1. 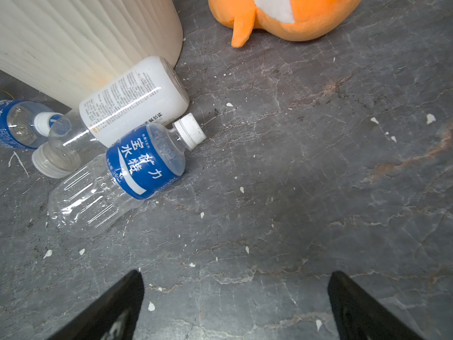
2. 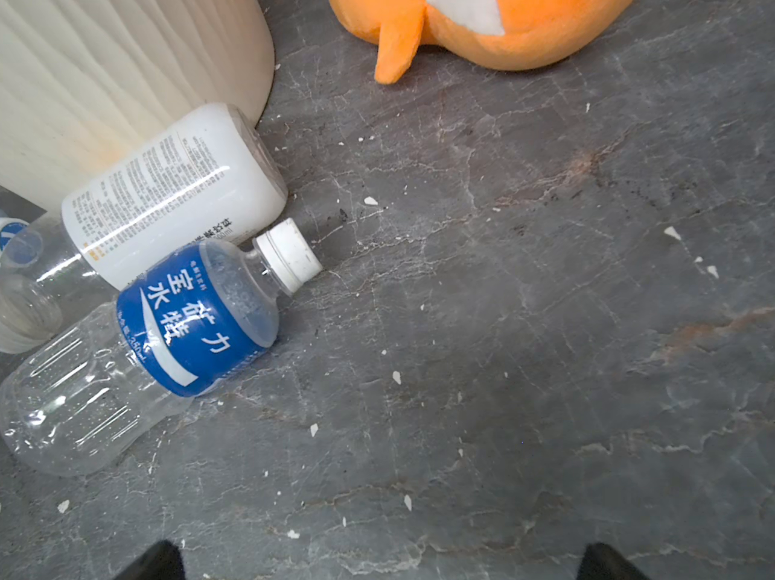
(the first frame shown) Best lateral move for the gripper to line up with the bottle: left.
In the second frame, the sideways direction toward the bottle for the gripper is left.
